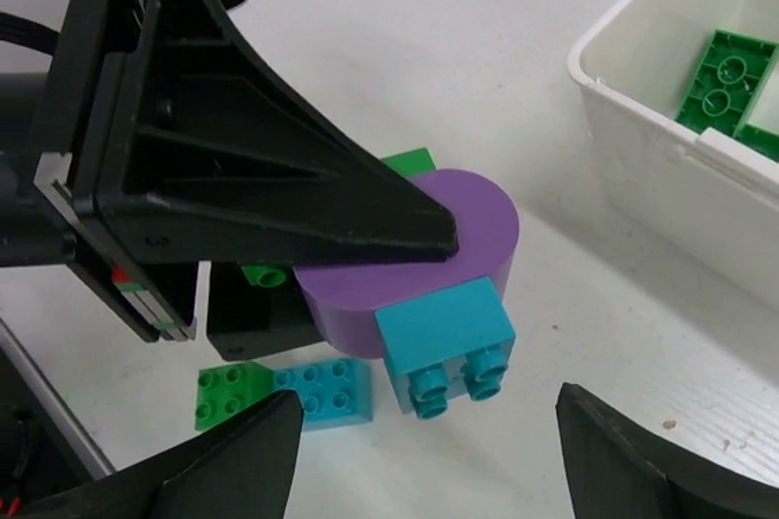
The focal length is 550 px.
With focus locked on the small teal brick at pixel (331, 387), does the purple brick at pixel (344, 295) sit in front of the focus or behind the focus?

in front of the focus

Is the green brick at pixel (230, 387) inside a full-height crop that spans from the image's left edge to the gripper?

yes

